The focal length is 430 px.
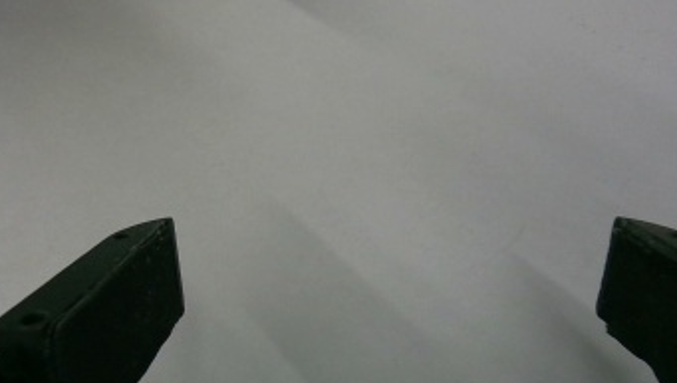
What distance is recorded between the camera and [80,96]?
0.545 ft

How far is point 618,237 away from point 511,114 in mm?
76

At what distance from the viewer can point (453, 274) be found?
11.6 centimetres

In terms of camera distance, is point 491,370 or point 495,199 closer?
point 491,370

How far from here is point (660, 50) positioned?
0.147 metres

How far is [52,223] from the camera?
0.138 metres

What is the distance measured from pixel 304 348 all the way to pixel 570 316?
6.8cm

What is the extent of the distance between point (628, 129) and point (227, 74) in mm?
138

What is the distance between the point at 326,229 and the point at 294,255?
0.012 metres

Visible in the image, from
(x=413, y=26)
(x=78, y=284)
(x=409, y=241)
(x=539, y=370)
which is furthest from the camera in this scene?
(x=413, y=26)

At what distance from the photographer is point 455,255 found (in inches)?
4.67

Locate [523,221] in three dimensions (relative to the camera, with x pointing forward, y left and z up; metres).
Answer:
(0.121, -0.053, -0.009)

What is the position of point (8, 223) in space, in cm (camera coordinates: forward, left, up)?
(14.0, 10.6, -1.0)

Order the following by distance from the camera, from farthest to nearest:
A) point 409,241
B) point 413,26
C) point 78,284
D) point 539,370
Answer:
point 413,26
point 409,241
point 539,370
point 78,284

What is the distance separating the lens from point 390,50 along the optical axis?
160 millimetres

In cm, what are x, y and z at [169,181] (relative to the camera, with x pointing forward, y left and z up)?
(14.2, 5.5, 0.3)

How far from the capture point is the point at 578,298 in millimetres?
109

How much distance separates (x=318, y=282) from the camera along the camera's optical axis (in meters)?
0.119

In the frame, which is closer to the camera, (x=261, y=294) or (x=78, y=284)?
(x=78, y=284)

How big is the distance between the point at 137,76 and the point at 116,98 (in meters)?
0.012

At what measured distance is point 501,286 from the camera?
0.113 m

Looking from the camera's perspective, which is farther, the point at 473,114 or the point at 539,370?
the point at 473,114

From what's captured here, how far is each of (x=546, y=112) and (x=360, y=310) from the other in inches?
3.47
